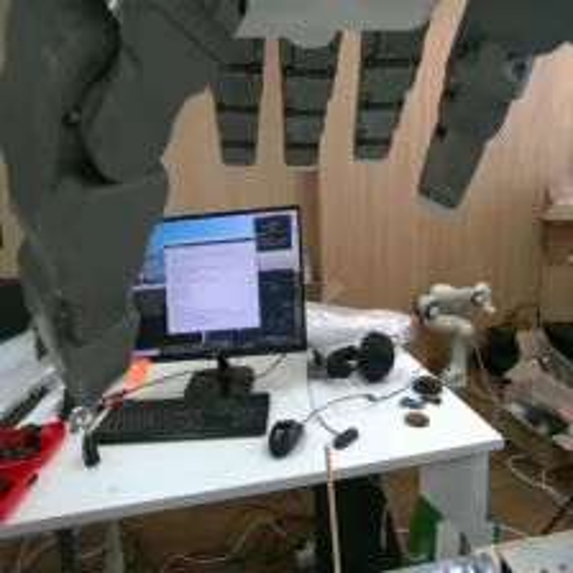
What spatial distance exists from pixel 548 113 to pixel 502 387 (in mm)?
1706

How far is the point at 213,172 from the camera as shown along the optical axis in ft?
8.699

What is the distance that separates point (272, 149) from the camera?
8.757 feet

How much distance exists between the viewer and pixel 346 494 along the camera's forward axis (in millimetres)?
1050

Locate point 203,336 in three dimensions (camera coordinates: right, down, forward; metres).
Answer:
(-0.258, 0.114, 1.042)

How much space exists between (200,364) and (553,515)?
65.85 inches

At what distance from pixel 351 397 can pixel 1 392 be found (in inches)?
42.05

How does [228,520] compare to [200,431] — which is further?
[228,520]

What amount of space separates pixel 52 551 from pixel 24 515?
3.928 feet

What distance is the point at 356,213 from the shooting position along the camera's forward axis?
2.601 meters

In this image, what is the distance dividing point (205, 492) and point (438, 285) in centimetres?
249.0

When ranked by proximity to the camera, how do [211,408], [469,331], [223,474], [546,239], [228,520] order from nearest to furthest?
[223,474] < [211,408] < [228,520] < [469,331] < [546,239]

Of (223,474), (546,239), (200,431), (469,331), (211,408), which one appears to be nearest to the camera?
(223,474)

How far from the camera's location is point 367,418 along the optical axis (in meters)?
0.874

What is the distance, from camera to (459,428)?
2.647 feet

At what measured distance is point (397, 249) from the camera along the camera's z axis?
267.9 centimetres

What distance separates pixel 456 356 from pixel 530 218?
112.0cm

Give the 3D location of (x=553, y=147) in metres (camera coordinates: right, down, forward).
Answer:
(2.145, -0.850, 2.829)

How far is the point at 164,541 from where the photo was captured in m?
1.588

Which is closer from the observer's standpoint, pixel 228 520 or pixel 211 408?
pixel 211 408

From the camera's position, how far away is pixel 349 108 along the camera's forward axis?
2.526m

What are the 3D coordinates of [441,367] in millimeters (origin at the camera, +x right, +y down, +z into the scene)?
(1266, 516, 2929)

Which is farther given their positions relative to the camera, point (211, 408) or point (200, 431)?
point (211, 408)
